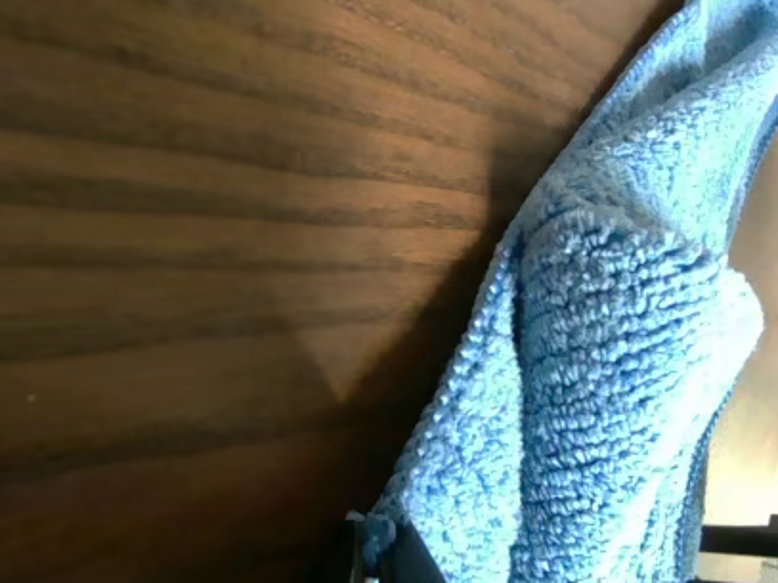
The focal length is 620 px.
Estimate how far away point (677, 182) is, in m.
0.127
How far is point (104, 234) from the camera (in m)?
0.061
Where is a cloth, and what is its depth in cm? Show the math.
Location: (545, 484)
Opposite edges: (486, 281), (754, 345)
Size in pixels = √((754 - 486)² + (345 - 281)²) = 276 px
Physical size ≈ 4.9 cm
Depth = focal length × physical size / size in pixels = 620 × 4.9 / 276 = 11.0 cm
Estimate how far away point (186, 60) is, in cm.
6.5
